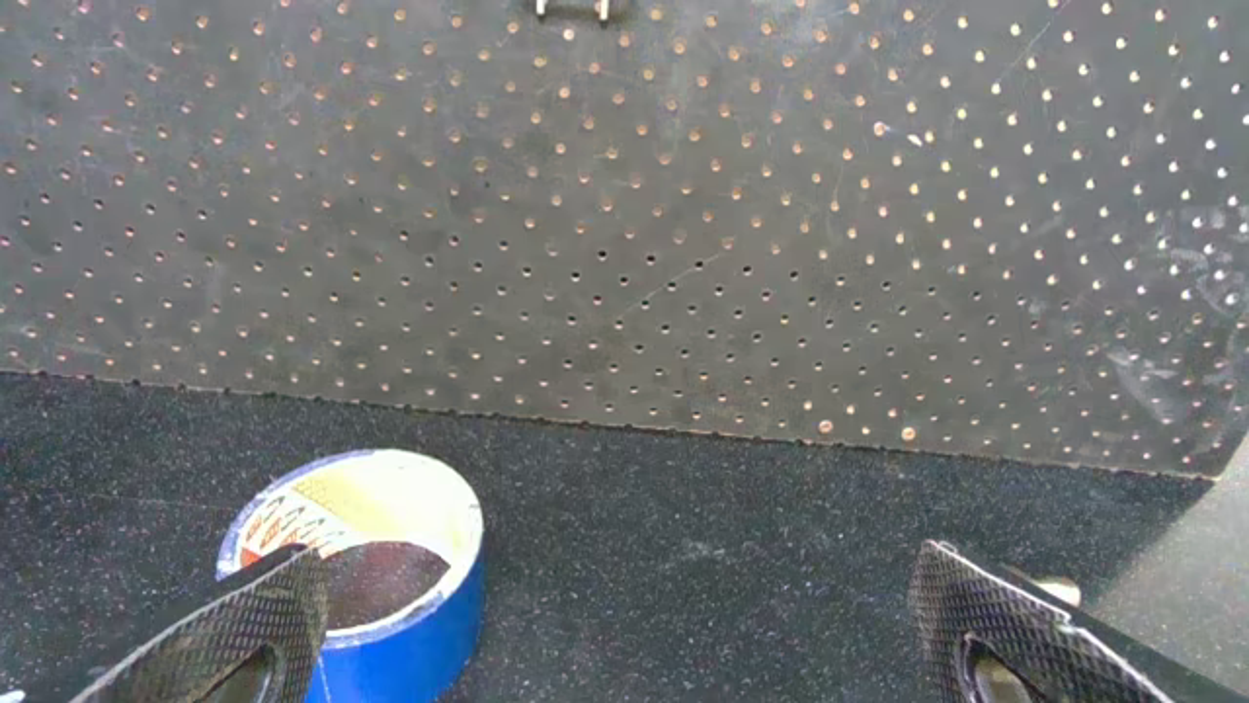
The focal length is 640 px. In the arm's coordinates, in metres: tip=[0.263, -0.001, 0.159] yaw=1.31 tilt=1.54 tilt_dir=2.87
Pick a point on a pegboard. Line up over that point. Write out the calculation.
Pegboard: pixel (855, 223)
Going straight down, the gripper lands: below the image
Gap right in the image ≈ 0.120 m
Gap up in the image ≈ 0.250 m
Image right, in the arm's axes = (cos(yaw), sin(yaw)) = (cos(1.31), sin(1.31)) = (0.258, 0.966)
Image up, in the arm's axes = (-sin(yaw), cos(yaw)) = (-0.966, 0.258)
Move = gap right × image right + gap up × image up = 0.120 × (0.258, 0.966) + 0.250 × (-0.966, 0.258) = (-0.211, 0.180) m
Goal = tip + move = (0.263, -0.001) + (-0.211, 0.180) = (0.052, 0.179) m
Distance to move = √((-0.211)² + 0.180²) = 0.277 m
Lined up before the move (within 0.02 m)? 0.277 ≥ 0.02, so no
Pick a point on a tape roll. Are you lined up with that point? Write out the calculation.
Tape roll: pixel (365, 498)
Going straight down, the gripper lands: below the image
Gap right in the image ≈ -0.099 m
Gap up in the image ≈ 0.134 m
Image right, in the arm's axes = (cos(yaw), sin(yaw)) = (cos(1.31), sin(1.31)) = (0.258, 0.966)
Image up, in the arm's axes = (-sin(yaw), cos(yaw)) = (-0.966, 0.258)
Move = gap right × image right + gap up × image up = -0.099 × (0.258, 0.966) + 0.134 × (-0.966, 0.258) = (-0.155, -0.061) m
Goal = tip + move = (0.263, -0.001) + (-0.155, -0.061) = (0.108, -0.062) m
Distance to move = √((-0.155)² + (-0.061)²) = 0.167 m
Lined up (within 0.02 m)? 0.167 ≥ 0.02, so no
